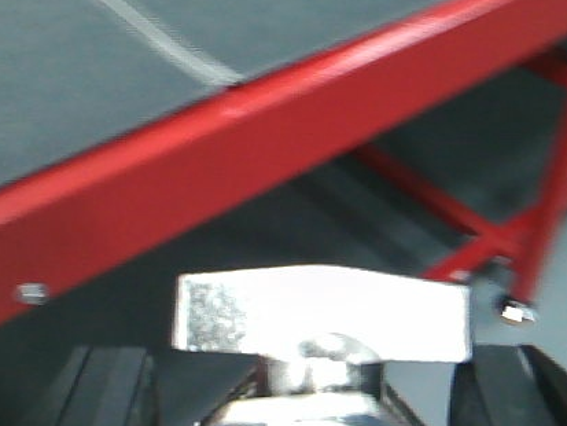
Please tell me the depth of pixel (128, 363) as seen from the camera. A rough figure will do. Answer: From the lens, pixel (128, 363) is about 12 cm away.
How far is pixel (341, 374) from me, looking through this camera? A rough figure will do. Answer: The depth at pixel (341, 374) is 11 cm.
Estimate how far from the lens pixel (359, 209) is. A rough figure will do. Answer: The distance from the camera to pixel (359, 209) is 197 cm.
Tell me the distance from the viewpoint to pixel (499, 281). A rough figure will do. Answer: The depth of pixel (499, 281) is 180 cm.
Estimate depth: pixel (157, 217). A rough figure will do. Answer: The depth at pixel (157, 217) is 57 cm.
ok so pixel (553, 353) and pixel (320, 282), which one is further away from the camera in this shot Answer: Of pixel (553, 353) and pixel (320, 282), the one farther from the camera is pixel (553, 353).
